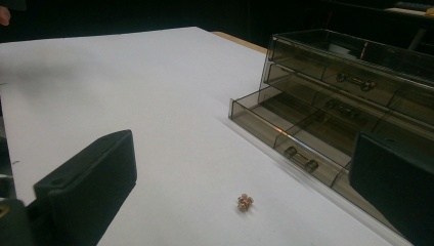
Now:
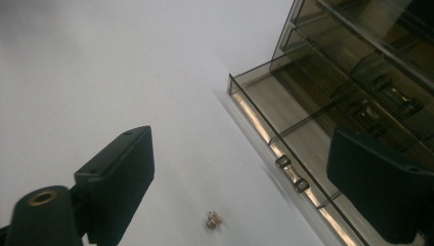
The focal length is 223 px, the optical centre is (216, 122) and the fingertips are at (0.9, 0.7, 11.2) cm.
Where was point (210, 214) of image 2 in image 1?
[240, 197]
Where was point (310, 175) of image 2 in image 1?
[318, 152]
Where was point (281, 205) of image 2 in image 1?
[300, 189]
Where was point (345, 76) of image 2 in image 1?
[318, 81]
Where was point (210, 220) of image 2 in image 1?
[242, 202]
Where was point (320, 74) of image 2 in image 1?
[299, 90]
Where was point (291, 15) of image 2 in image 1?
[268, 57]
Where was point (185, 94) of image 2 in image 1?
[194, 121]
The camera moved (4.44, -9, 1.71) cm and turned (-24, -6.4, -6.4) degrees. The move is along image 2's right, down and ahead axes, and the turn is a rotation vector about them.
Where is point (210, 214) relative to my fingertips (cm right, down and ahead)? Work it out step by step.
In image 1: (240, 197)
Lens distortion: small
Without the rotation = (240, 197) rotated by (24, 6.4, 6.4) degrees = (261, 105)
Disparity in y = 105 - 214 = -109 px
Pixels from centre = 105 - 122 = -17 px
Depth = (focal length * move down - pixels from centre * move ahead) / disparity = (223 * (-9) - (-17) * 1.71) / (-109) = (-2007 - (-29.07)) / (-109) = -1977.93 / (-109) = 18.1 cm
Right of the camera = (x - centre x) * depth / focal length = (210 - 216) * 18.1 / 223 = -0.5 cm
Down from the camera = (y - centre y) * depth / focal length = (214 - 122) * 18.1 / 223 = 7.5 cm
Offset = (right, down, depth) - fingertips = (-0.5, 7.5, 18.1) - (0.9, 0.7, 11.2) = (-1.4, 6.8, 6.9) cm
Between the fingers? no
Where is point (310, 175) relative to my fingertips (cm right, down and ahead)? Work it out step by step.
In image 1: (318, 152)
Lens distortion: small
Without the rotation = (318, 152) rotated by (24, 6.4, 6.4) degrees = (354, 70)
Disparity in y = 70 - 175 = -105 px
Pixels from centre = 70 - 122 = -52 px
Depth = (focal length * move down - pixels from centre * move ahead) / disparity = (223 * (-9) - (-52) * 1.71) / (-105) = (-2007 - (-88.92)) / (-105) = -1918.08 / (-105) = 18.3 cm
Right of the camera = (x - centre x) * depth / focal length = (310 - 216) * 18.3 / 223 = 7.7 cm
Down from the camera = (y - centre y) * depth / focal length = (175 - 122) * 18.3 / 223 = 4.3 cm
Offset = (right, down, depth) - fingertips = (7.7, 4.3, 18.3) - (0.9, 0.7, 11.2) = (6.8, 3.6, 7.1) cm
Between the fingers? no
